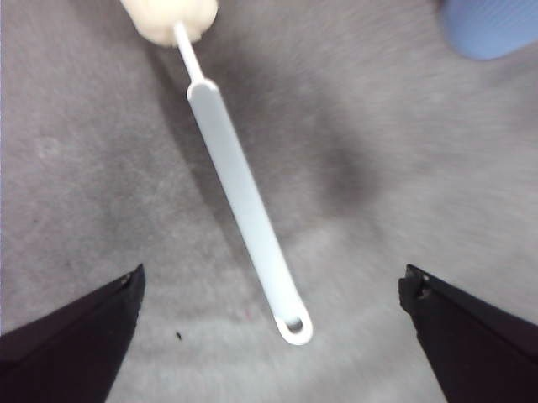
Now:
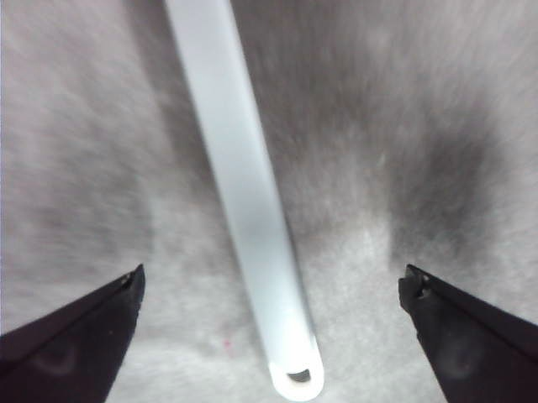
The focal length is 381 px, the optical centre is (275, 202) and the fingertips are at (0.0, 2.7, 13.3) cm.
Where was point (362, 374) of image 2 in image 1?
[336, 323]
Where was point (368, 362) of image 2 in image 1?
[338, 314]
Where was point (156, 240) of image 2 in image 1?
[196, 251]
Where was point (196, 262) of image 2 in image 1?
[222, 262]
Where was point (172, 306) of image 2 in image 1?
[210, 293]
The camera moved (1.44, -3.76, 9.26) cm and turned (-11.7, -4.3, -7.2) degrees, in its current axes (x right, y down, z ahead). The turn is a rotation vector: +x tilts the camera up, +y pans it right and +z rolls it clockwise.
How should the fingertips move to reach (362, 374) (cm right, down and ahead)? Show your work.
Match in image 1: (336, 323)
Lens distortion: small
Without the rotation = (336, 323) rotated by (11.7, 4.3, 7.2) degrees = (352, 251)
Parallax in y = 251 - 374 = -123 px
Pixels from centre = 251 - 202 = 49 px
Depth = (focal length * move down - pixels from centre * move ahead) / parallax = (381 * (-3.76) - 49 * 9.26) / (-123) = (-1432.56 - 453.74) / (-123) = -1886.3 / (-123) = 15.3 cm
Right of the camera = (x - centre x) * depth / focal length = (362 - 275) * 15.3 / 381 = 3.5 cm
Down from the camera = (y - centre y) * depth / focal length = (374 - 202) * 15.3 / 381 = 6.9 cm
Offset = (right, down, depth) - fingertips = (3.5, 6.9, 15.3) - (0.0, 2.7, 13.3) = (3.5, 4.2, 2.0) cm
Between the fingers? no
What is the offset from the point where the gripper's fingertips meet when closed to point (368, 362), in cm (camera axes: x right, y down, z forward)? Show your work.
Match in image 1: (338, 314)
Lens distortion: small
Without the rotation = (338, 314) rotated by (11.7, 4.3, 7.2) degrees = (355, 243)
Parallax in y = 243 - 362 = -119 px
Pixels from centre = 243 - 202 = 41 px
Depth = (focal length * move down - pixels from centre * move ahead) / parallax = (381 * (-3.76) - 41 * 9.26) / (-119) = (-1432.56 - 379.66) / (-119) = -1812.22 / (-119) = 15.2 cm
Right of the camera = (x - centre x) * depth / focal length = (368 - 275) * 15.2 / 381 = 3.7 cm
Down from the camera = (y - centre y) * depth / focal length = (362 - 202) * 15.2 / 381 = 6.4 cm
Offset = (right, down, depth) - fingertips = (3.7, 6.4, 15.2) - (0.0, 2.7, 13.3) = (3.7, 3.7, 1.9) cm
Between the fingers? no
